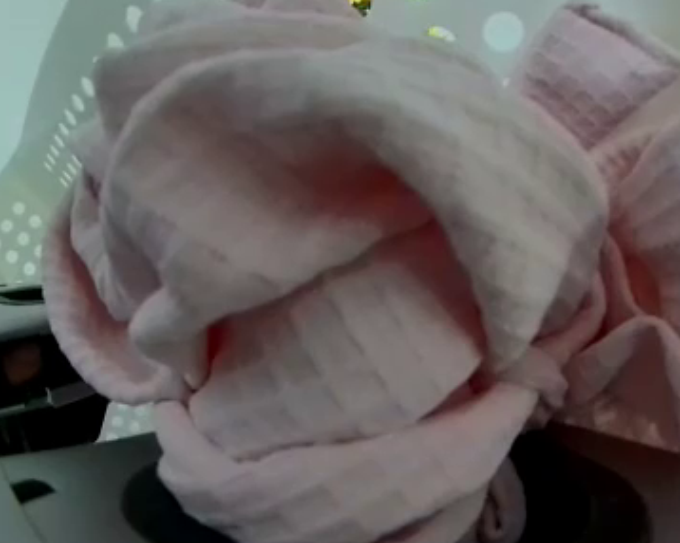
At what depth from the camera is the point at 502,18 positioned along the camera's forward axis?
33.6cm

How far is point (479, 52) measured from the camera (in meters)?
0.37

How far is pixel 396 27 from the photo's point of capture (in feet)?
1.08

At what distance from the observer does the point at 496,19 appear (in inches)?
13.16
